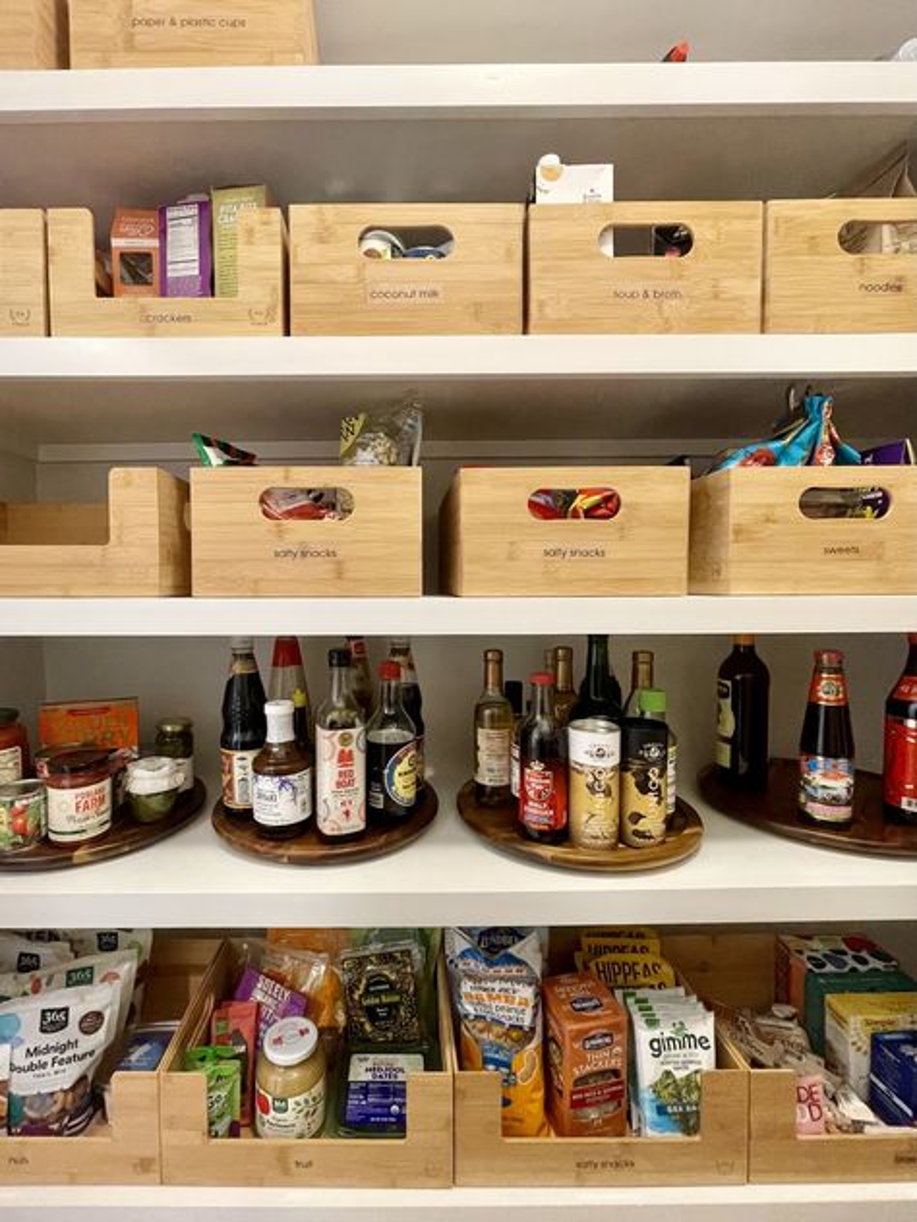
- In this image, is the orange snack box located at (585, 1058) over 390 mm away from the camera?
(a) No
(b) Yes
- b
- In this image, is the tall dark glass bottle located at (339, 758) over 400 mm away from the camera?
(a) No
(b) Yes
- b
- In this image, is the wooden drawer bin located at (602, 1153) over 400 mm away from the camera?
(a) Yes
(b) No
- a
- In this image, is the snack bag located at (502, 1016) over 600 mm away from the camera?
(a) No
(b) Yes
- b
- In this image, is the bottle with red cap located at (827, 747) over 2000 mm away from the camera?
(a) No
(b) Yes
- a
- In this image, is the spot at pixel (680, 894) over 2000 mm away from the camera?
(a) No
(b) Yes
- a
